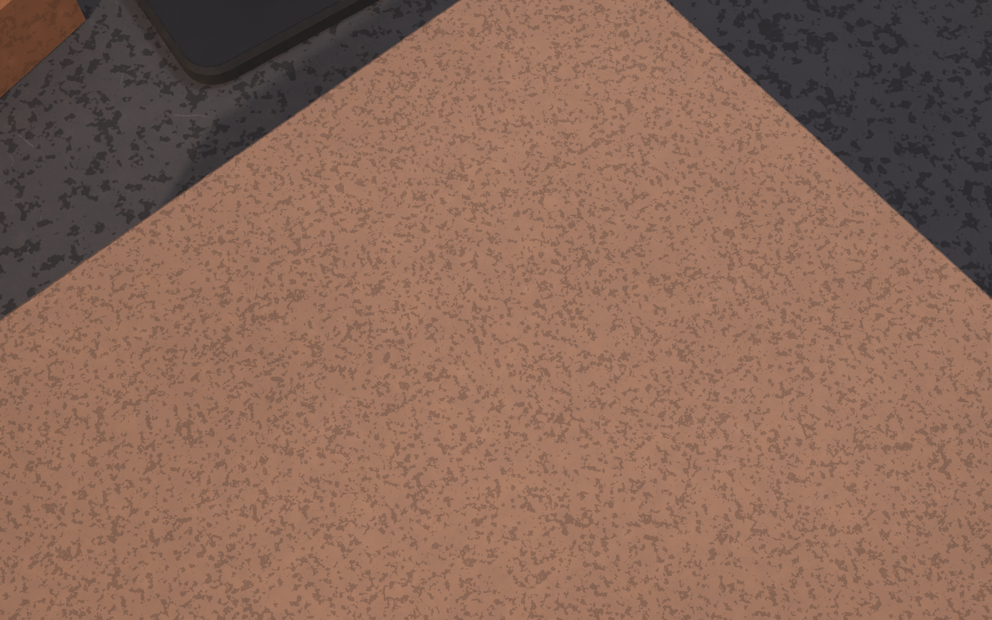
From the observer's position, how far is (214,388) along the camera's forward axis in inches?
10.07

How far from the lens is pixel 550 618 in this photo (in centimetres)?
23.9

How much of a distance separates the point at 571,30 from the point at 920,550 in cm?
13.6

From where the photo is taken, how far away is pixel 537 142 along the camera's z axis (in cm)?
27.9

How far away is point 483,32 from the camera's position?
29.0 centimetres

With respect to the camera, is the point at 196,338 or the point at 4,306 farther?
the point at 4,306

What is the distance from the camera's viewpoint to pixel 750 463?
25.1cm

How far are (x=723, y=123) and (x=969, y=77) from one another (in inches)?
5.09

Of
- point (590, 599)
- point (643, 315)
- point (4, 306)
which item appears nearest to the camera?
point (590, 599)

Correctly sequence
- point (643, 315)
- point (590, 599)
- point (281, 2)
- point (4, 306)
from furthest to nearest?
1. point (281, 2)
2. point (4, 306)
3. point (643, 315)
4. point (590, 599)

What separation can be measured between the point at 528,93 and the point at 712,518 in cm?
10.3

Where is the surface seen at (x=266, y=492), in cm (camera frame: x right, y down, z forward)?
(-4.5, 3.6, 24.7)

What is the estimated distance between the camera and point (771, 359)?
0.259m

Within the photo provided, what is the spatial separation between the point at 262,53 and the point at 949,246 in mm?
202

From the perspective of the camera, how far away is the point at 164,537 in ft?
0.800

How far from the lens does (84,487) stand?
0.812 feet

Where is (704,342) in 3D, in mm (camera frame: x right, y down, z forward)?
(43, 7, 261)

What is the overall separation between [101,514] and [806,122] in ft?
0.739

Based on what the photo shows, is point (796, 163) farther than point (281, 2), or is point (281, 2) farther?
point (281, 2)

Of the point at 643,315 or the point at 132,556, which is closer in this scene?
the point at 132,556

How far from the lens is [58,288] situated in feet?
0.866

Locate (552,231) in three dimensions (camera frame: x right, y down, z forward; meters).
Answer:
(0.012, -0.017, 0.270)

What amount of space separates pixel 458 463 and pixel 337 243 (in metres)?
0.055
